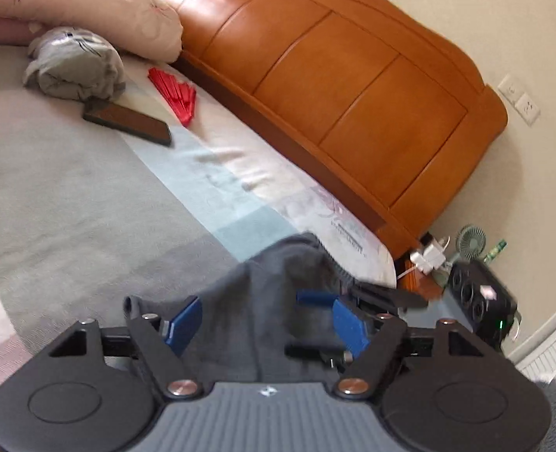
estimated depth of the surface at (227, 182): 46 cm
distance from camera to the wooden headboard near (333, 87): 74 cm
the surface at (360, 368) z distance from camera: 7 cm
camera range to the surface at (122, 311): 19 cm
camera distance the surface at (385, 202) minus the surface at (469, 294): 54 cm
